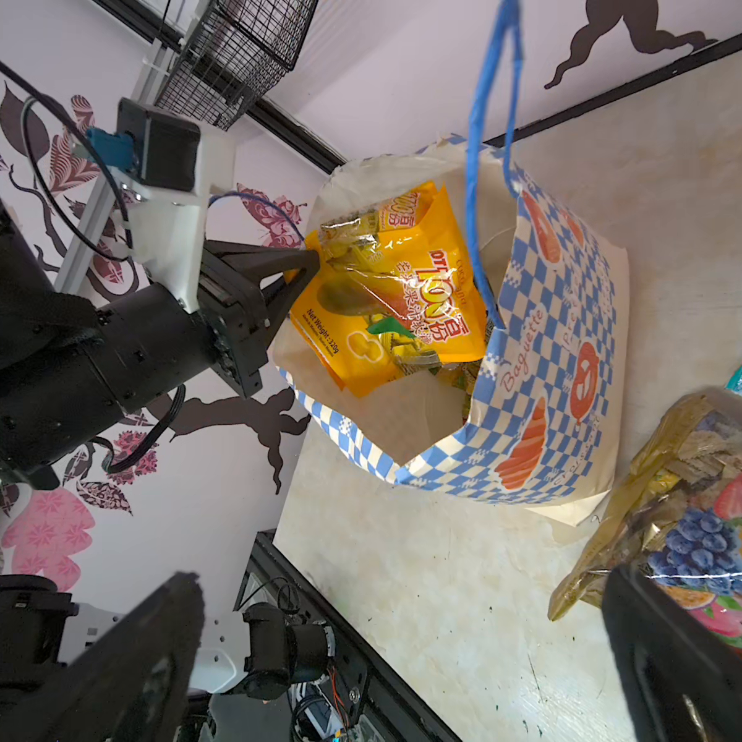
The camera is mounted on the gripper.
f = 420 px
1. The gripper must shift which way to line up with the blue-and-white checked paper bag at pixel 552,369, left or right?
Right.
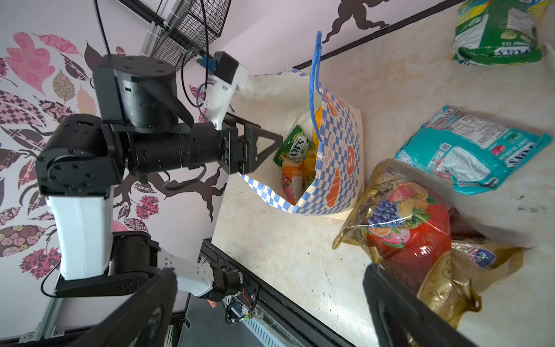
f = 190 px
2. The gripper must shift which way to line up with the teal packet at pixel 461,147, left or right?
Right.
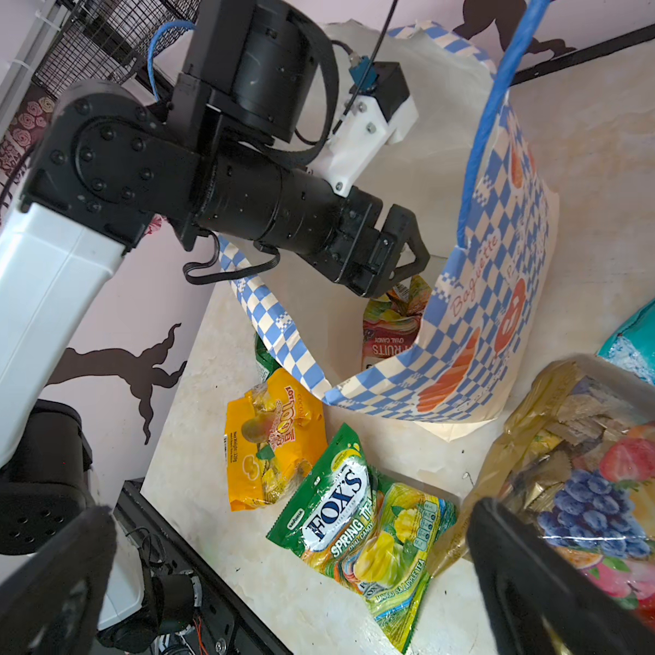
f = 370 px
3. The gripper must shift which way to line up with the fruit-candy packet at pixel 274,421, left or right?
Left.
